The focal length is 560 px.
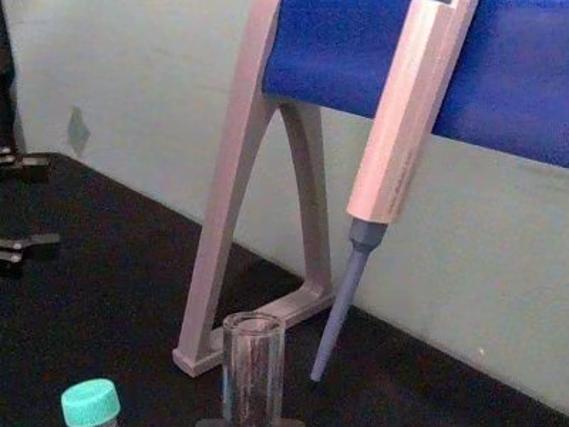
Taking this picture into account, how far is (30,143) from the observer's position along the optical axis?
0.910 meters

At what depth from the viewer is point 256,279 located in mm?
542

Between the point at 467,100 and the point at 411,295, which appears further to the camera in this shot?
the point at 411,295

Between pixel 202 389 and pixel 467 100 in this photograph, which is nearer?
pixel 467 100

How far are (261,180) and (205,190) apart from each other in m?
0.096

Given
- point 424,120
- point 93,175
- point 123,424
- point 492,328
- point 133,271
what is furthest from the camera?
point 93,175

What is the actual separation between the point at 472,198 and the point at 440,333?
0.384 ft

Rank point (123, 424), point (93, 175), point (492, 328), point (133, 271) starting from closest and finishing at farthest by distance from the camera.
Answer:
point (123, 424), point (492, 328), point (133, 271), point (93, 175)

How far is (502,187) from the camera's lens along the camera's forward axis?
0.398 meters

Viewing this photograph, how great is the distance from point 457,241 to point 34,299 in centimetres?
35.8

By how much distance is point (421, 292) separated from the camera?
1.519 ft

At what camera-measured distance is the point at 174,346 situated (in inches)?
17.02

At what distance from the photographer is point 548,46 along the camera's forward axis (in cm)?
25.2

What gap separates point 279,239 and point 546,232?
0.833 feet

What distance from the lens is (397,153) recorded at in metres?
0.269

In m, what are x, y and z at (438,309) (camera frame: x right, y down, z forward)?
(0.122, 0.077, 0.455)

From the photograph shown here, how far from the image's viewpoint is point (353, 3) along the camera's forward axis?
1.036 feet

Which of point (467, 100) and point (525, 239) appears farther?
point (525, 239)

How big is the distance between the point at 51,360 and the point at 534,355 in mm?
354

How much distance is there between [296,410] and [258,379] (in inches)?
10.59

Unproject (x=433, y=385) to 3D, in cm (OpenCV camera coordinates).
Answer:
(10.9, 12.7, 41.8)

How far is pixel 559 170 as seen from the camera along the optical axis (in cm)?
37.1

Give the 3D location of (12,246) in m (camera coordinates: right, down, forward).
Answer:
(-0.166, 0.020, 0.325)
